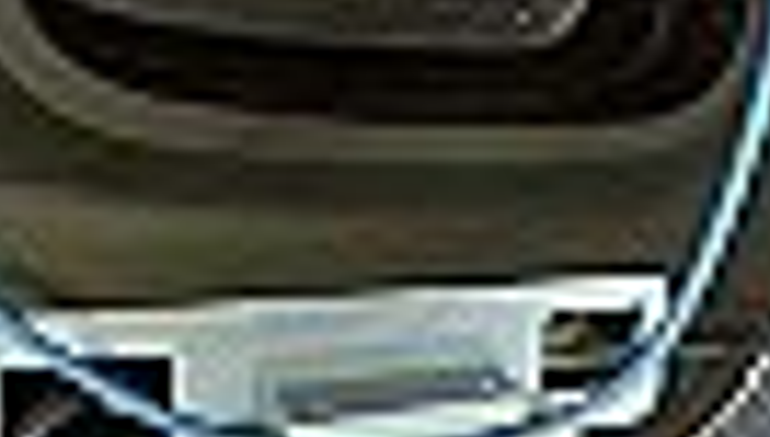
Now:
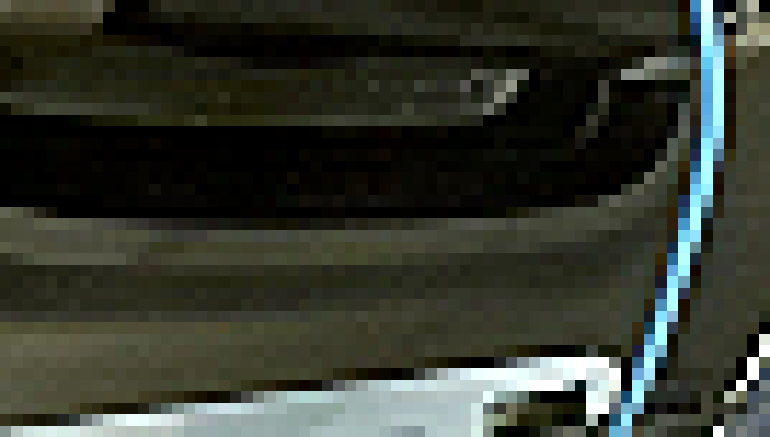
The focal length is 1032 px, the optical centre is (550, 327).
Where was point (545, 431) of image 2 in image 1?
[595, 351]
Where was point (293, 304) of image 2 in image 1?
[366, 206]
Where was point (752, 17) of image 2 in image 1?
out of view
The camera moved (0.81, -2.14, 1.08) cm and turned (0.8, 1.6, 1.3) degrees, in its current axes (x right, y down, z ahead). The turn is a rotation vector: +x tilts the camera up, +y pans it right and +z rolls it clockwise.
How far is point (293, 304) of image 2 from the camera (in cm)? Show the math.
Match in image 1: (366, 206)
Lens distortion: small
Without the rotation = (366, 206) rotated by (-0.8, -1.6, -1.3) degrees = (334, 225)
Shift in y = 225 - 304 = -79 px
Pixels from centre = 225 - 327 = -102 px
Depth = (focal length × move down - pixels from centre × move ahead) / shift = (1032 × (-2.14) - (-102) × 1.08) / (-79) = (-2208.48 - (-110.16)) / (-79) = -2098.32 / (-79) = 26.6 cm
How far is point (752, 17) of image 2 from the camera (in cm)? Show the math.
Match in image 1: out of view, so can't triangulate
Estimated depth ≈ 22.8 cm
